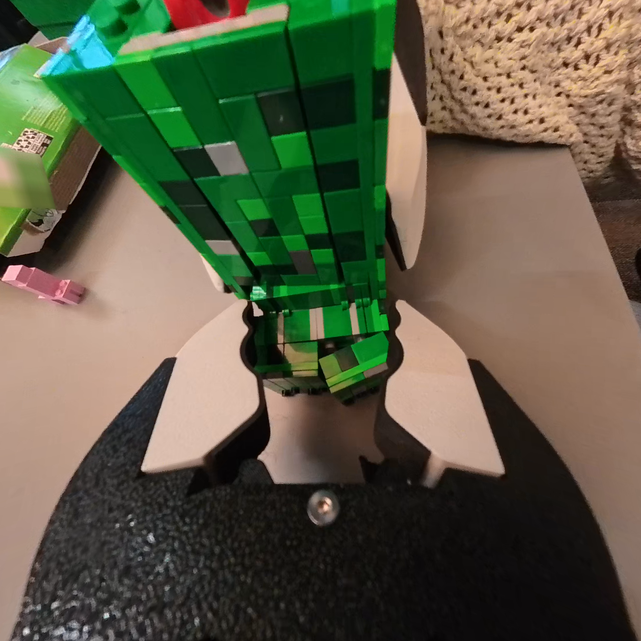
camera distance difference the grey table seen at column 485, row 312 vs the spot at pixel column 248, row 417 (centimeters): 9
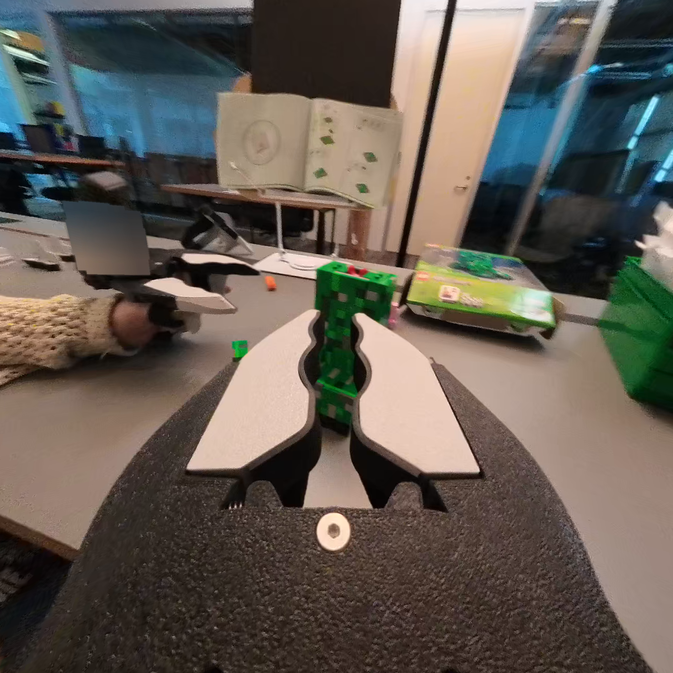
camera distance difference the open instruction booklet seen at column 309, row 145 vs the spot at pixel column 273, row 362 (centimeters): 49
